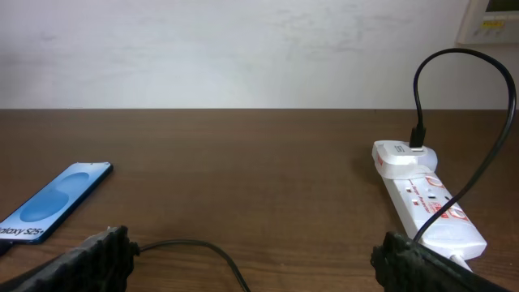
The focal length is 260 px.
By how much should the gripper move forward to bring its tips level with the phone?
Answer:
The approach-axis offset between the TCP and the phone is 18.7 cm.
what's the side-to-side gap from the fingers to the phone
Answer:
Taken left-right from the claw, the phone is located 28.3 cm left.
